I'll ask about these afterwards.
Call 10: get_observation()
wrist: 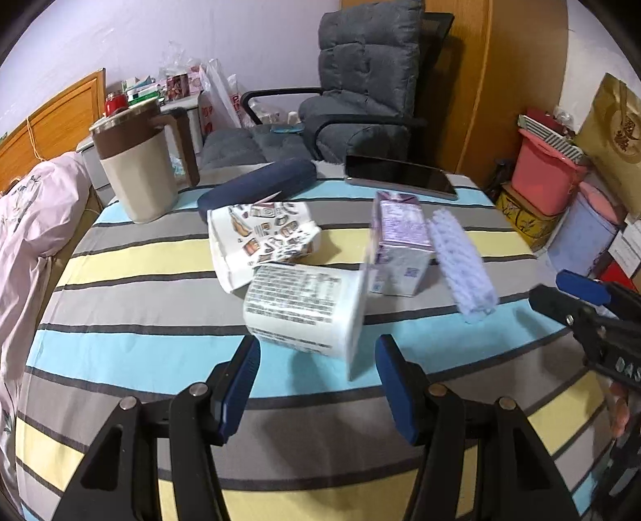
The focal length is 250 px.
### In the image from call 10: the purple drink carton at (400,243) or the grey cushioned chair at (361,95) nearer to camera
The purple drink carton

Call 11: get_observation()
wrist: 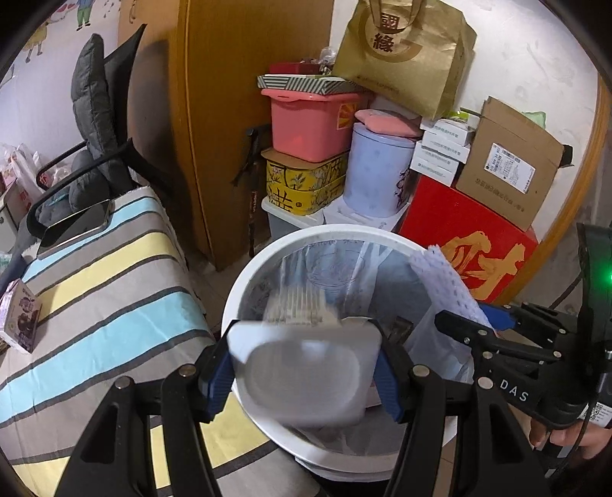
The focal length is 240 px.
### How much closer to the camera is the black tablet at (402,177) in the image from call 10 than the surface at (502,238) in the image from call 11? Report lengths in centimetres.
13.7 centimeters

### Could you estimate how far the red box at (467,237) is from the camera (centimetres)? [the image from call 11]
52.4 centimeters

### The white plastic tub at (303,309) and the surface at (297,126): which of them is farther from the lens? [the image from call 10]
The surface at (297,126)

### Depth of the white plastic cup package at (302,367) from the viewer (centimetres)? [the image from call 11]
8.9 centimeters

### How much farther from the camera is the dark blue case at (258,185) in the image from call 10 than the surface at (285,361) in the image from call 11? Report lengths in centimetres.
16.1 centimeters

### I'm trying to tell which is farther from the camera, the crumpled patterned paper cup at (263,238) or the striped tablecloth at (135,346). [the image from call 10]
The crumpled patterned paper cup

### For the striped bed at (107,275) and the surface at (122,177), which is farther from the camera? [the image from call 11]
The surface at (122,177)

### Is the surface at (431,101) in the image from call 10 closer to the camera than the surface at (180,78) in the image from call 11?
No

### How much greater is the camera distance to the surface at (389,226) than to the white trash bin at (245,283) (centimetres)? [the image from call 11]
44.9 centimeters

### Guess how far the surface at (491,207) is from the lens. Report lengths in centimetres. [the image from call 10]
30.4 centimeters

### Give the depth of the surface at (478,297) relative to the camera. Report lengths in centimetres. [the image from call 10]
15.3 centimeters

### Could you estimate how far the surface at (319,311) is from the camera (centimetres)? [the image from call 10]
11.7 centimeters

